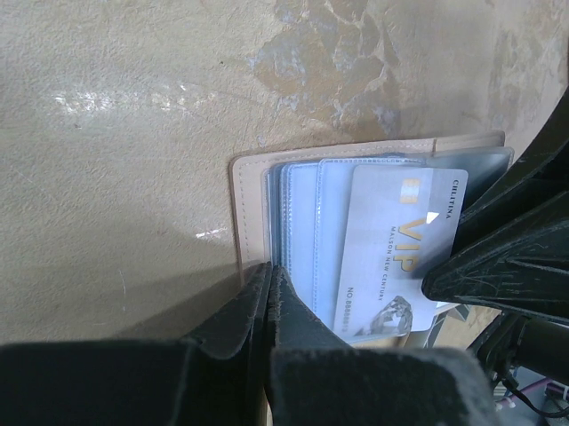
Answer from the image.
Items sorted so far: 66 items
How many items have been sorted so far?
66 items

Depth to pixel column 396, row 222, please. No need to be exact.
~0.15 metres

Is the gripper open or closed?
Open, around the holder

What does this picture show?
A dark gripper is at a pale wallet-like holder with a silvery VIP card in it, on a worn, glossy surface.

how far between the credit card at column 396, row 240 and pixel column 35, row 268
No need to be exact.
~0.13 metres

Find the distance between the credit card at column 396, row 240 and the camera. No need to be exact.
~0.15 metres

Which is nearer to the camera, would you say: pixel column 496, row 332 or pixel column 73, row 305?
Pixel column 73, row 305

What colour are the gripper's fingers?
The gripper's fingers are black.

